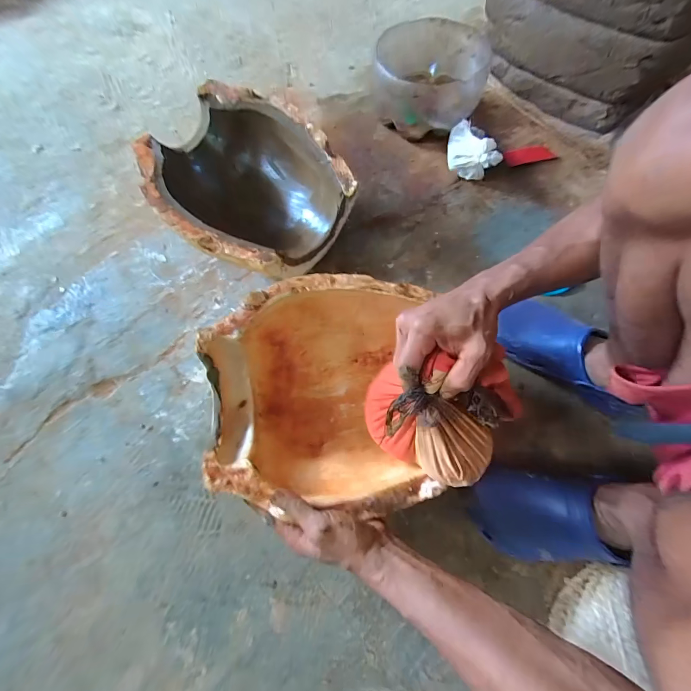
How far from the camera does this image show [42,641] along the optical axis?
1.404 feet

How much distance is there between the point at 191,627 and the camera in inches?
16.72

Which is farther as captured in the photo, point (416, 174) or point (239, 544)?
point (416, 174)

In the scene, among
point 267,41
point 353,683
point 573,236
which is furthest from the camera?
point 267,41

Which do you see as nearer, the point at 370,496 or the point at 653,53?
the point at 370,496

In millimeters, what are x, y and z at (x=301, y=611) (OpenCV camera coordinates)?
(-58, 351, 426)

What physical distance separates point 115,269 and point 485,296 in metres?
0.68

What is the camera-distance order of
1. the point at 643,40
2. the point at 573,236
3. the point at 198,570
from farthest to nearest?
1. the point at 643,40
2. the point at 198,570
3. the point at 573,236

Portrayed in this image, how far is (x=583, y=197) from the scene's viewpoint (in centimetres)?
65.8

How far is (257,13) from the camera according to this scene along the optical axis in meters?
0.95

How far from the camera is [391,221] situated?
2.170 feet

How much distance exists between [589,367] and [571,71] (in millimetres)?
650

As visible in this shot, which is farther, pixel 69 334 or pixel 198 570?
pixel 69 334

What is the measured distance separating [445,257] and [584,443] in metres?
0.39

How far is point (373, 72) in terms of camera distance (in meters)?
0.82

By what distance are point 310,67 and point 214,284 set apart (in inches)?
27.56

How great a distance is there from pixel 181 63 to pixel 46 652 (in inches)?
50.33

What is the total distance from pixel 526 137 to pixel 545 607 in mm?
881

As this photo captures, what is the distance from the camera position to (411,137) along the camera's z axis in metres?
0.73

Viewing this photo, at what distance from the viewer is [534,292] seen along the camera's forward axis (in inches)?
13.55

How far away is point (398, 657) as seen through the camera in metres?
0.41

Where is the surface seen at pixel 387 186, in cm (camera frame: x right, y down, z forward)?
(9.0, -34.2, 69.4)

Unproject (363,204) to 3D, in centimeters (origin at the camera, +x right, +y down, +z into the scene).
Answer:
(3.7, -29.0, 66.7)
